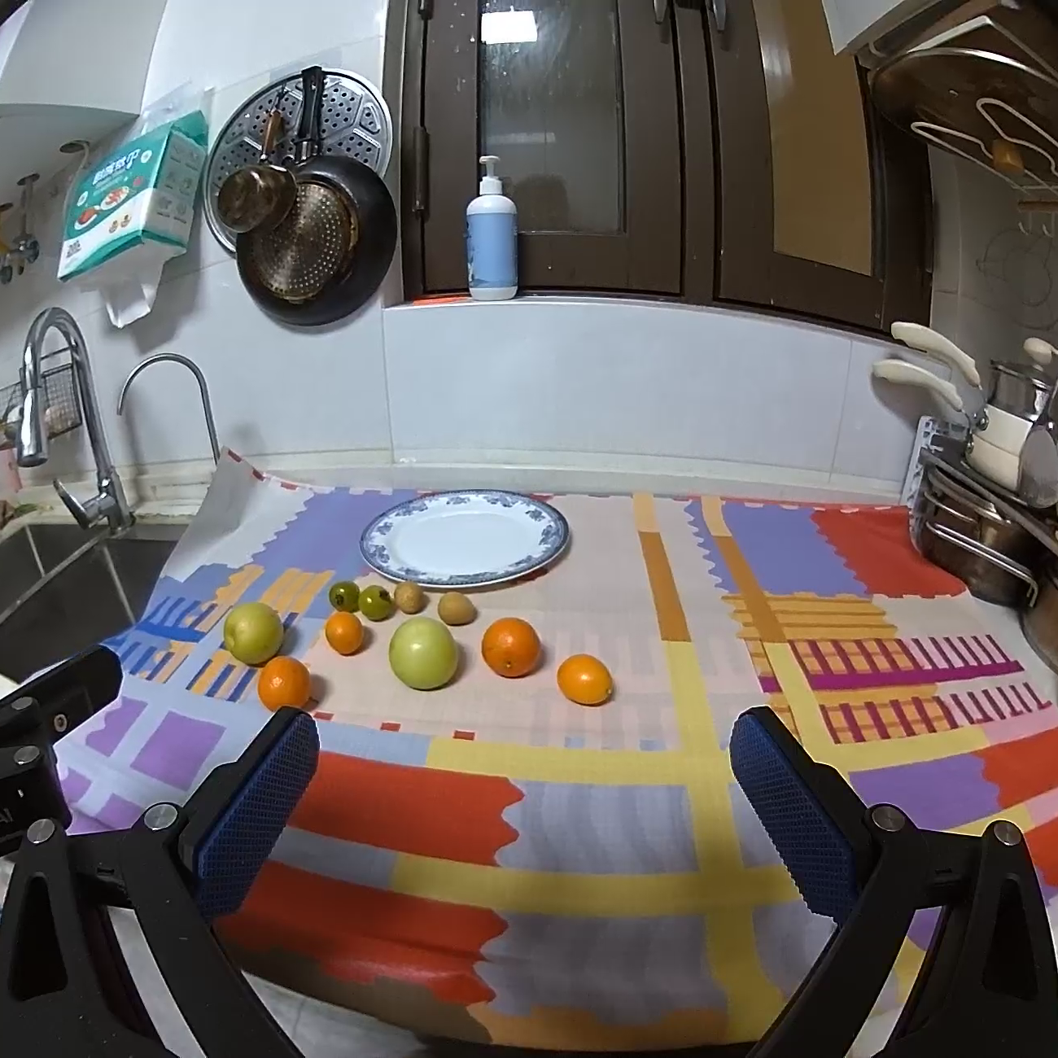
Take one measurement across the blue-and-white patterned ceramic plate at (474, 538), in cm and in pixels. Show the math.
Physical size ≈ 21.9 cm
Edges: (360, 539), (568, 539)
Size in the image = 568 - 360 = 208 px
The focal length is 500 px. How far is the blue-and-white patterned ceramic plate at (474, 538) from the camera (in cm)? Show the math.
Distance from the camera = focal length × physical size / size in the image = 500 × 21.9 / 208 = 52.6 cm
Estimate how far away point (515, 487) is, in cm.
62.4
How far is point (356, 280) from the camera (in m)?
0.494
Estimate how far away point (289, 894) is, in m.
0.195
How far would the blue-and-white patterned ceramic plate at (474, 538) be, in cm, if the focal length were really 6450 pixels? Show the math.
Distance from the camera = focal length × physical size / size in the image = 6450 × 21.9 / 208 = 679.1 cm
